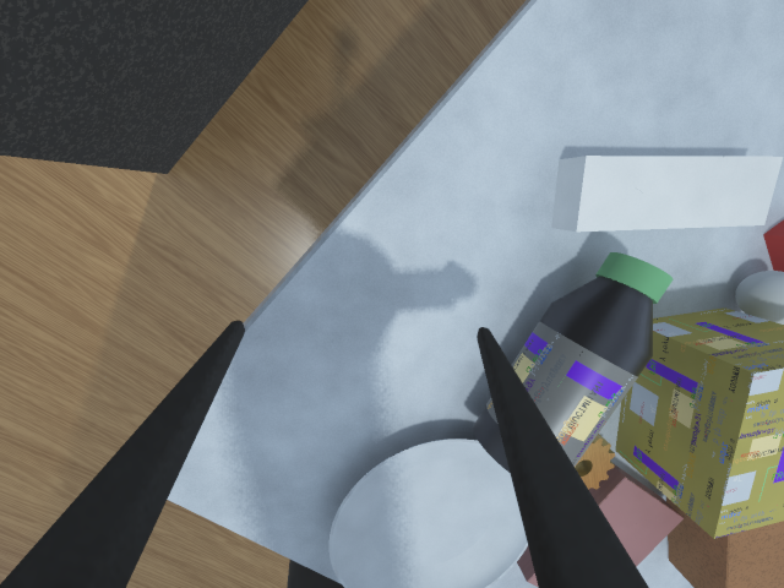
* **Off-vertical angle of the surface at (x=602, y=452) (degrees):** 88
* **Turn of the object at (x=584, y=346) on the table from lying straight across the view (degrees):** 61
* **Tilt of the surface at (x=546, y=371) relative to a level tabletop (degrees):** 63
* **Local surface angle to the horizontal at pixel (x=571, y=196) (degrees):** 90
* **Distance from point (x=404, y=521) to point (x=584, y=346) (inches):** 6.3
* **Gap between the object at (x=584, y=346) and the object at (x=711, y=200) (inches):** 0.4
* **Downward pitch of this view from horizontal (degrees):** 71
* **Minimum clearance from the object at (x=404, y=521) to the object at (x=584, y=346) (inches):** 0.2
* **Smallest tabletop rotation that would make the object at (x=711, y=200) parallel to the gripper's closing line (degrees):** 3
